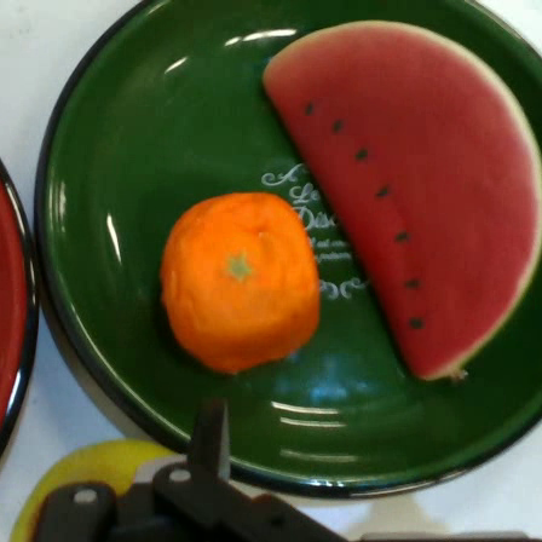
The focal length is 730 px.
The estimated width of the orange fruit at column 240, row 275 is 6 centimetres.
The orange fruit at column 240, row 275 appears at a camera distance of 25 centimetres.
